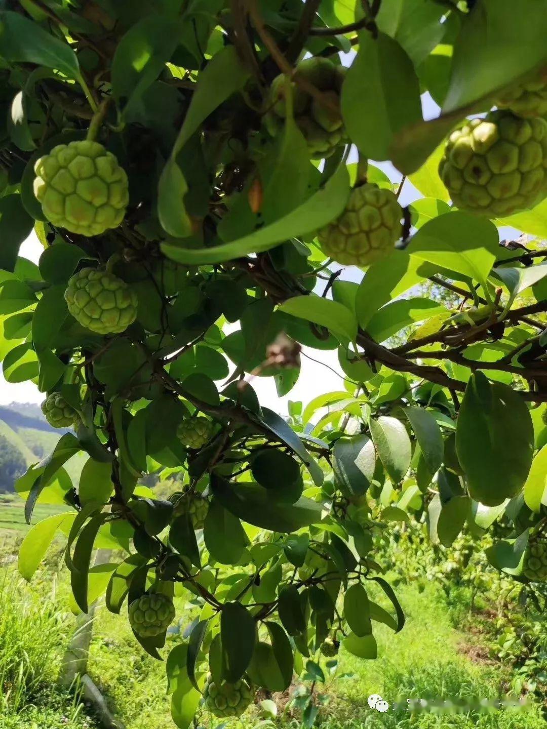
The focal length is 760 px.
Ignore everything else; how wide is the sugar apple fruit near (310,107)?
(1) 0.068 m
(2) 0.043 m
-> 1
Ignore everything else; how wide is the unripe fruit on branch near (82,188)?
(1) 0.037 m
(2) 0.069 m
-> 2
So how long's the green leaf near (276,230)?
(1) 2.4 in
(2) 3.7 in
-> 2
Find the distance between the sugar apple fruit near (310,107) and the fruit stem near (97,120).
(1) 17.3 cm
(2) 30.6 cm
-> 1
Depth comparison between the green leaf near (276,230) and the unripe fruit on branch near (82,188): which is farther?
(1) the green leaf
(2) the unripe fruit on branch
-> 2
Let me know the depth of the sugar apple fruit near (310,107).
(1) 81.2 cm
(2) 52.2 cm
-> 2
